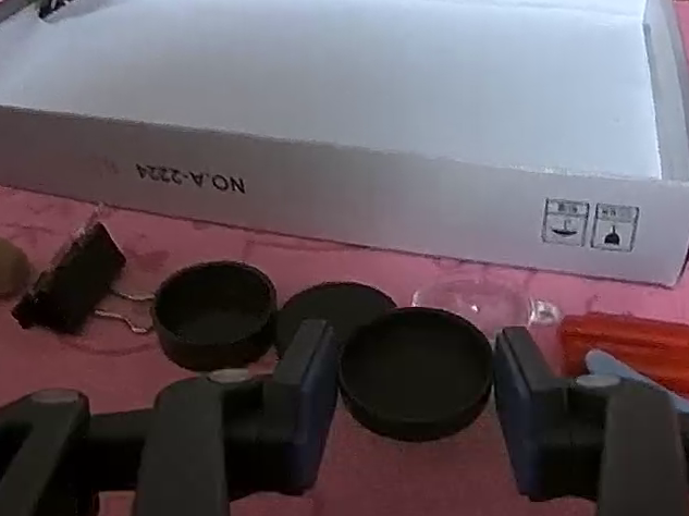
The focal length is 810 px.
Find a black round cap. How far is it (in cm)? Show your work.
Pixel: (419, 369)
Endpoints: (415, 308), (415, 441)
Size in the image = 441 - 308 = 133 px
Actual size ≈ 2.9 cm
Distance = focal length · actual size / size in the image = 810 · 2.9 / 133 = 17.7 cm
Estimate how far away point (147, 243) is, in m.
0.244
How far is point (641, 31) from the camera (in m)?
0.400
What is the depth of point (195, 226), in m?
0.253
